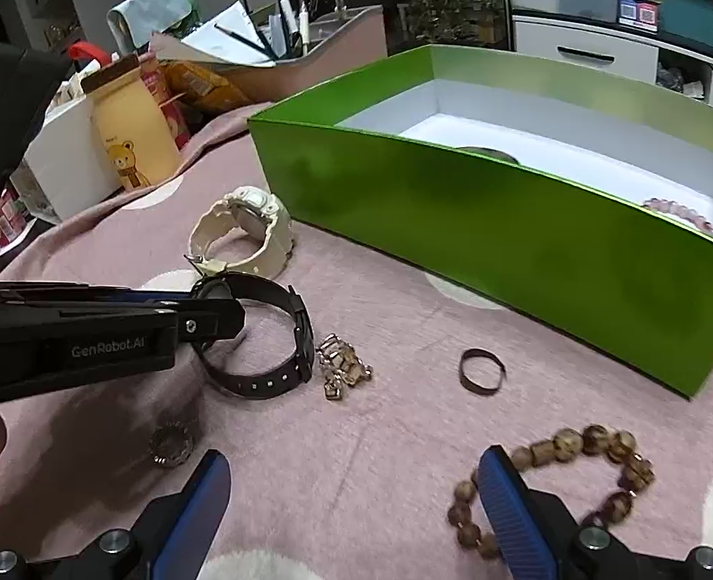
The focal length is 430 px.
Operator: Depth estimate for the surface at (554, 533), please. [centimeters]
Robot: It's about 7.1 centimeters away.
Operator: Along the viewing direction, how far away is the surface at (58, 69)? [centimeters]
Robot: Roughly 9.4 centimeters.
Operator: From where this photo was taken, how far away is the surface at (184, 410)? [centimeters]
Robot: About 18.4 centimeters.
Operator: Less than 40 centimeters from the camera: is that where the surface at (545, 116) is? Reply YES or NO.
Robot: YES
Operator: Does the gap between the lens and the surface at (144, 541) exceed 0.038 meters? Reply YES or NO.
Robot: YES
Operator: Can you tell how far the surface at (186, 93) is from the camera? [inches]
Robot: Somewhere near 17.6 inches.
